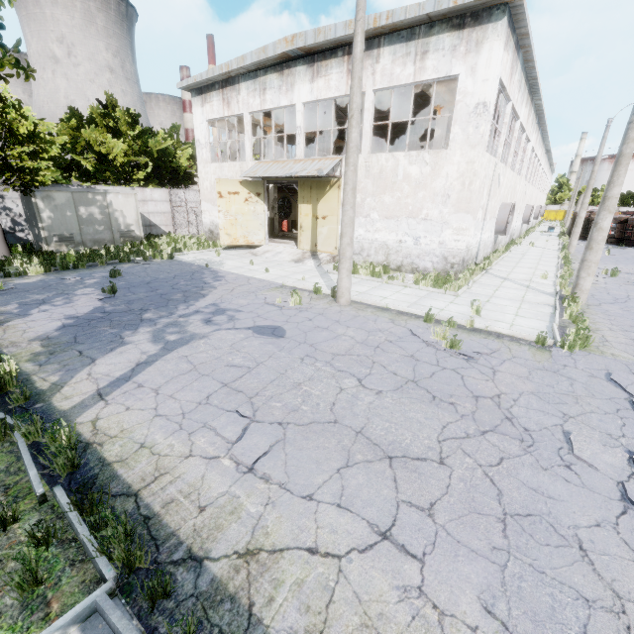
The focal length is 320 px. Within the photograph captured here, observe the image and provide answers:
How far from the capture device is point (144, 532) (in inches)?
119

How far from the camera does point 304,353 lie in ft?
23.6

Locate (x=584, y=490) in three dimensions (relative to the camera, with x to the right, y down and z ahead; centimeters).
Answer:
(330, 214, 390)

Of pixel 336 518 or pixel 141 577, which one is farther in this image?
pixel 336 518

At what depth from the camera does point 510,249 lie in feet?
80.1

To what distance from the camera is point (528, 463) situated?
14.1 feet

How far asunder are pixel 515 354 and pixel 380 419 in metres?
4.42

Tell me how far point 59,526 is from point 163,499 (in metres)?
0.98

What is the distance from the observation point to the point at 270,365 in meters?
6.62

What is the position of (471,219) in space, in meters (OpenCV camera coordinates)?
(6.78, -4.29, 13.95)

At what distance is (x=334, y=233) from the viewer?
17.5 m

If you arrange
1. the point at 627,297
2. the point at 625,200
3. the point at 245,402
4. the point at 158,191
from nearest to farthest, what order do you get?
the point at 245,402, the point at 627,297, the point at 158,191, the point at 625,200

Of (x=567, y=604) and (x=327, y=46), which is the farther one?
(x=327, y=46)

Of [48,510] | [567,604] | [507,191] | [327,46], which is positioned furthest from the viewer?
[507,191]

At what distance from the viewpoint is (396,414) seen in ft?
17.1

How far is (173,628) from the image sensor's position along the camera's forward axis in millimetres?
2547

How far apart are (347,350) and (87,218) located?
19.3 meters

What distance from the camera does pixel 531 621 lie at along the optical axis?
2.66 m

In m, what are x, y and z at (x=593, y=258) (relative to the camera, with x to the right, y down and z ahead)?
(9.44, -2.01, 10.81)

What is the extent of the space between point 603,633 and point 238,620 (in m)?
3.00

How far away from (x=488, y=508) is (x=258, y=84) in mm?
21578

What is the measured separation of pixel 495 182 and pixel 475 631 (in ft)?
62.2

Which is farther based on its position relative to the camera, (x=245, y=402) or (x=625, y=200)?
(x=625, y=200)
